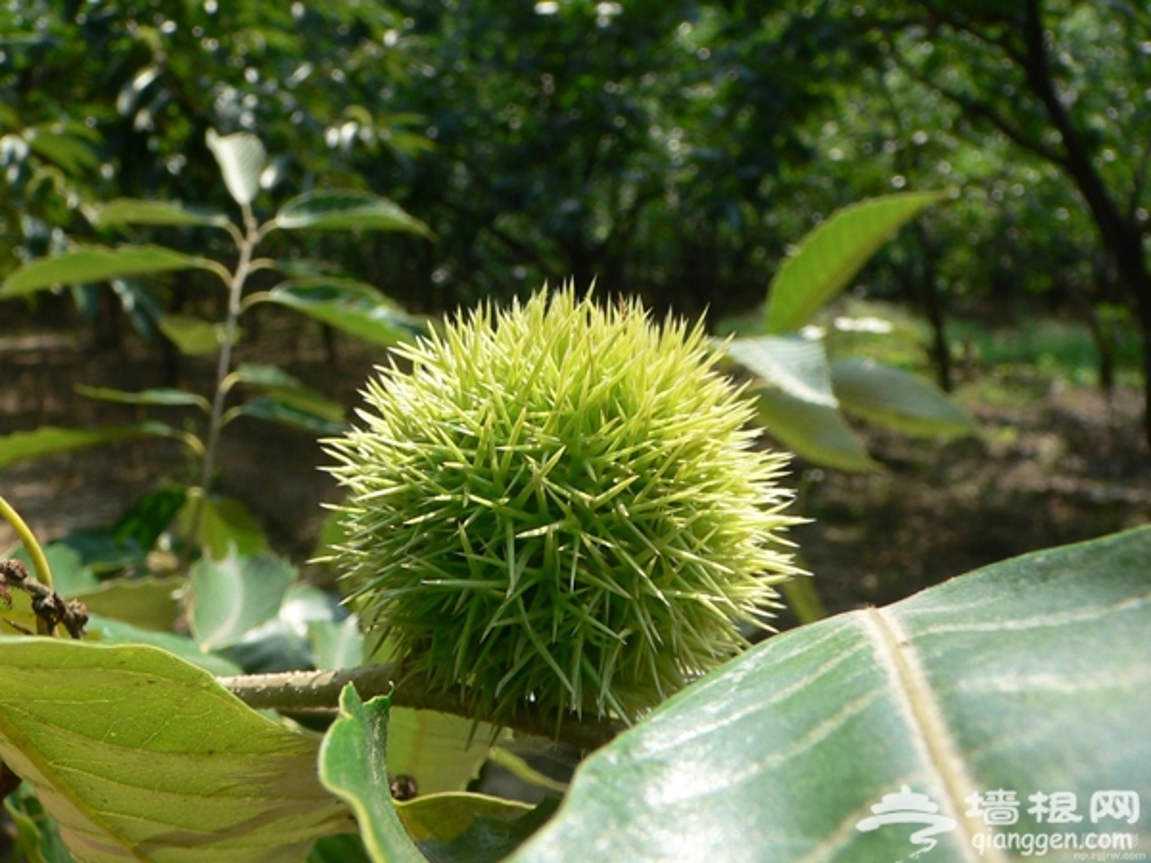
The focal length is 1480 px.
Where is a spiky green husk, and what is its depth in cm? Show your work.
Pixel: (559, 509)
Endpoints: (332, 470), (785, 555)
Size in pixels = √((785 − 332)² + (555 − 470)²) = 461 px
Physical size ≈ 7.0 cm
Depth = focal length × physical size / size in pixels = 1480 × 7.0 / 461 = 22.5 cm
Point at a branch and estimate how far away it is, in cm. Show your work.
Pixel: (401, 697)
Endpoints: (217, 677), (620, 731)
Size in pixels = √((620 − 217)² + (731 − 677)²) = 407 px
Physical size ≈ 5.9 cm
Depth = focal length × physical size / size in pixels = 1480 × 5.9 / 407 = 21.5 cm
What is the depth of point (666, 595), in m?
0.222
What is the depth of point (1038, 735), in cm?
16.1
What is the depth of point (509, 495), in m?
0.223
